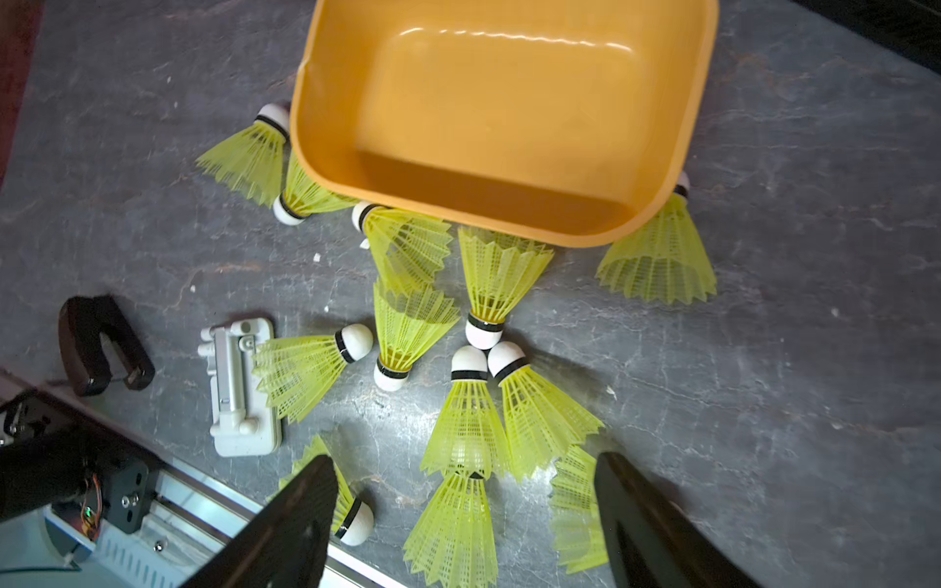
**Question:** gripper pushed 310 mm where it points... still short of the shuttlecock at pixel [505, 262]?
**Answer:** No.

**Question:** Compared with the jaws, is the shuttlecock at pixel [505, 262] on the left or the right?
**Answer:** Right.

